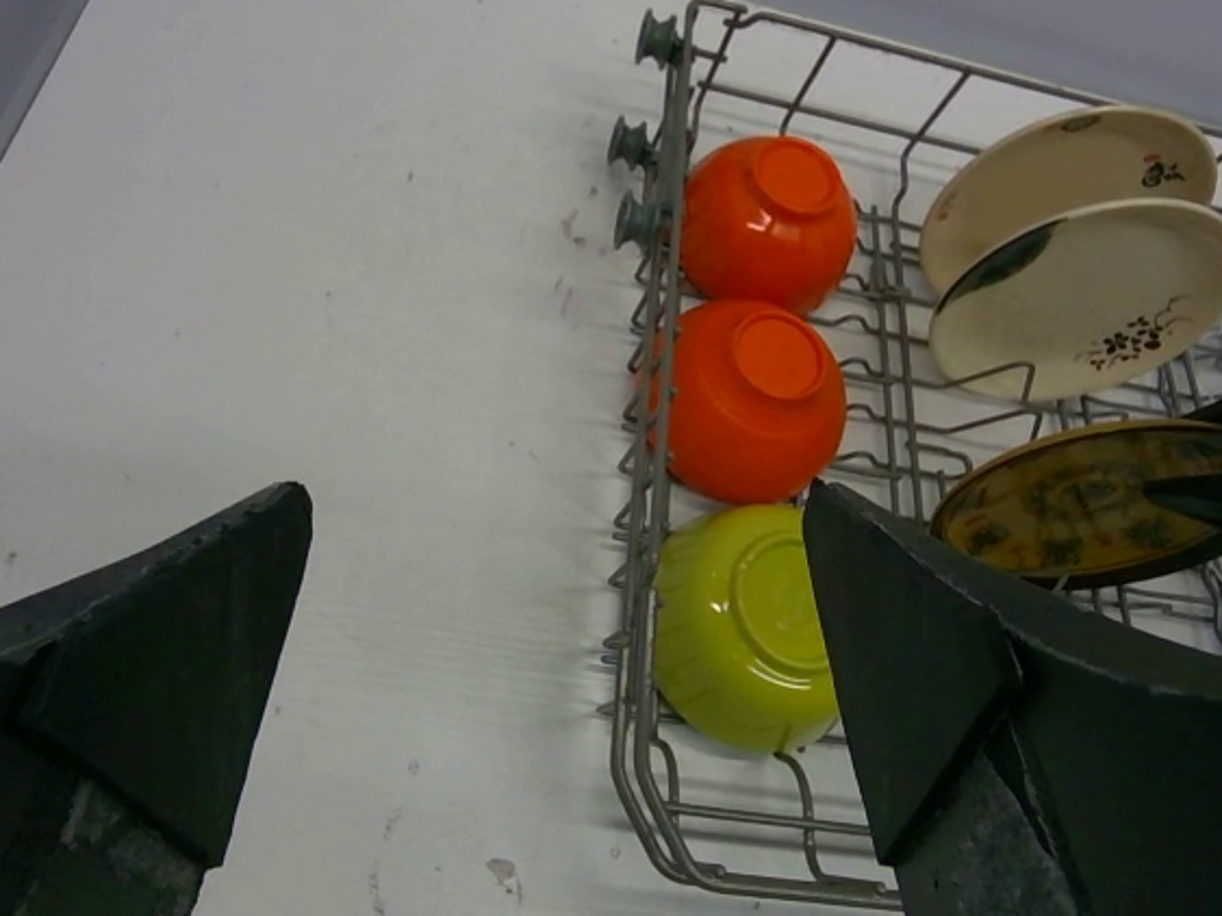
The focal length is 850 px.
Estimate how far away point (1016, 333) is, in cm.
47.1
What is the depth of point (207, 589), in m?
0.113
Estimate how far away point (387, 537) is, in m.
0.392
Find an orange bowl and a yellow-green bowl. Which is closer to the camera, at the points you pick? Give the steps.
Orange bowl: at (767, 205), depth ≈ 44.5 cm
Yellow-green bowl: at (743, 671), depth ≈ 34.3 cm
Comparison: 34.3 < 44.5
Closer to the camera: yellow-green bowl
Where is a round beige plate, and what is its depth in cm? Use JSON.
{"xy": [1071, 161], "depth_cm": 45.1}
